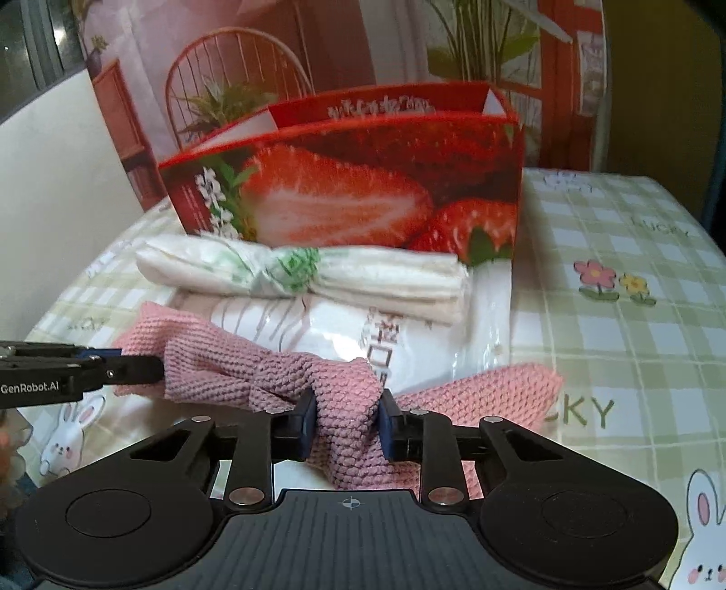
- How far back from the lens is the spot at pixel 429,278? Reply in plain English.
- The spot at pixel 429,278 is at a depth of 19 cm.
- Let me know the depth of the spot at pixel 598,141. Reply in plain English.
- From the lens, the spot at pixel 598,141 is about 40 cm away.
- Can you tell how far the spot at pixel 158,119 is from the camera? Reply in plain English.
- The spot at pixel 158,119 lies at roughly 66 cm from the camera.
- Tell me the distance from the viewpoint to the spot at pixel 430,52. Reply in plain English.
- The depth of the spot at pixel 430,52 is 42 cm.
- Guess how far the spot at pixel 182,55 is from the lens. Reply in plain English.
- The camera is separated from the spot at pixel 182,55 by 51 cm.
